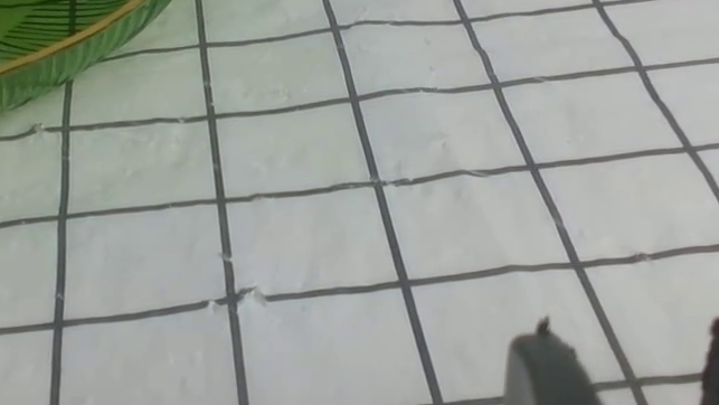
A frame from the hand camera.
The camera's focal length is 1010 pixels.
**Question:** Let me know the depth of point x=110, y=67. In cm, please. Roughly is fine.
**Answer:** 36

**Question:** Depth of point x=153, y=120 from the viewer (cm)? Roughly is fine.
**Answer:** 34

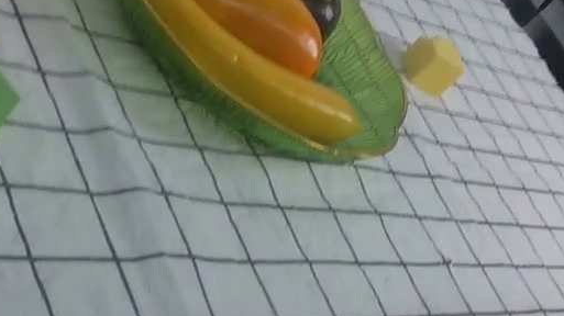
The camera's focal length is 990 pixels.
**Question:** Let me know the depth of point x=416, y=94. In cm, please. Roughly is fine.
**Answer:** 84

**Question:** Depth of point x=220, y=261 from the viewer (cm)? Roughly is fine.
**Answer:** 52

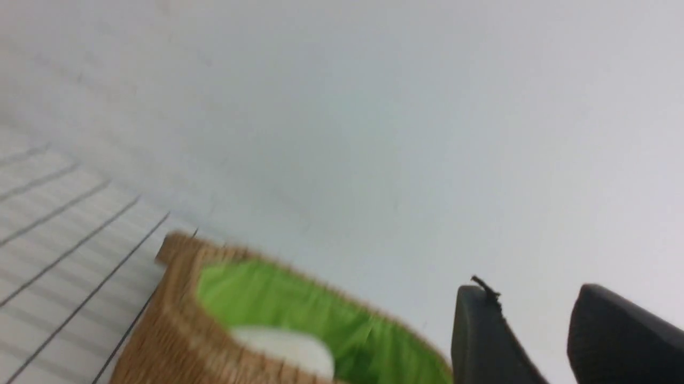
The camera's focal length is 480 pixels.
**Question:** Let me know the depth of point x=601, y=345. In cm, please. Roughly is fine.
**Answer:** 11

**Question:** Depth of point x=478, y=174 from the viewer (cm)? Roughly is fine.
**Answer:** 60

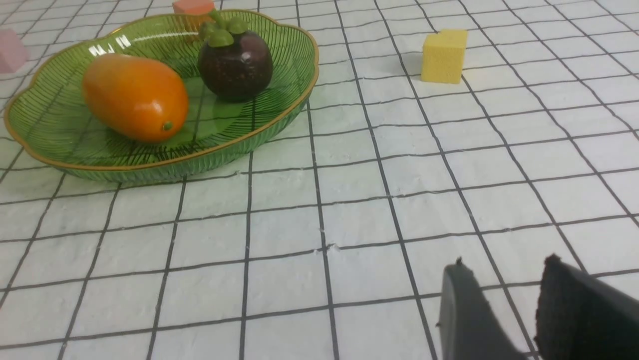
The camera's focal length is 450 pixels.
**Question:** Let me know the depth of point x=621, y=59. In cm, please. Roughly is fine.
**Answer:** 44

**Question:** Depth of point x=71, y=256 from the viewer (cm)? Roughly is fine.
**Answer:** 29

